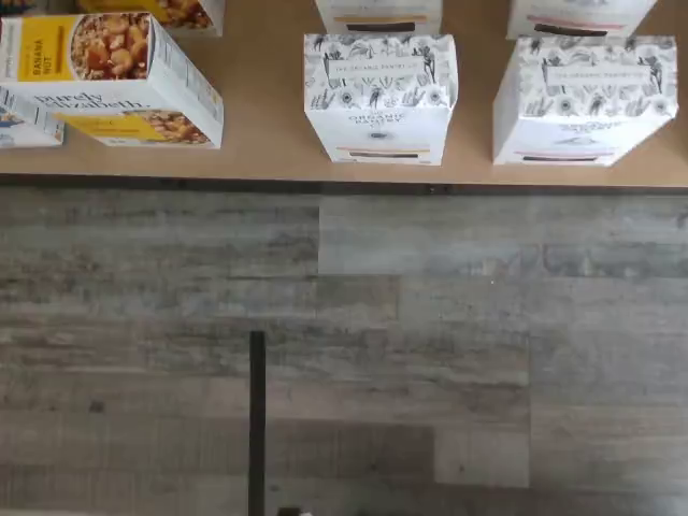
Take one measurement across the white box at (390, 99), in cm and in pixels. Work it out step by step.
Real size ≈ 12.3 cm
Opposite edges: (305, 98), (456, 100)
Size in pixels = sqrt((456 - 305)^2 + (100 - 98)^2) = 151 px
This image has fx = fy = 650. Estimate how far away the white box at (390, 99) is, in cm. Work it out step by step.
Distance from the camera = focal length * real size / size in pixels = 650 * 12.3 / 151 = 52.9 cm
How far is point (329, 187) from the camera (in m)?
0.78
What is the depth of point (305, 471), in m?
0.76
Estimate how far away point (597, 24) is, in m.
0.63
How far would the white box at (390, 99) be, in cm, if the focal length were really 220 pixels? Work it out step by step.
Distance from the camera = focal length * real size / size in pixels = 220 * 12.3 / 151 = 17.9 cm
